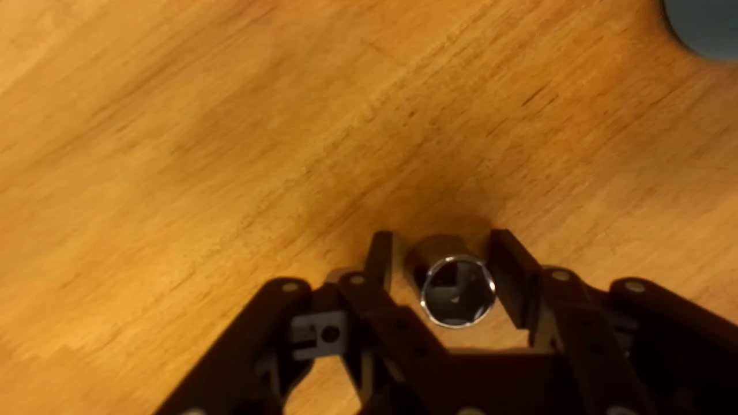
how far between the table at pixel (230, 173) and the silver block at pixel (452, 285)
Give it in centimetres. 8.9 cm.
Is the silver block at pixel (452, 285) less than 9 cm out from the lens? Nope.
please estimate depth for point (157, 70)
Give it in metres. 0.142 m.
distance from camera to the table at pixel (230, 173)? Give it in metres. 0.151 m.
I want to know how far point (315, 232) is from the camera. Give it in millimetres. 159 mm.
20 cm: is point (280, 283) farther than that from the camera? Nope.
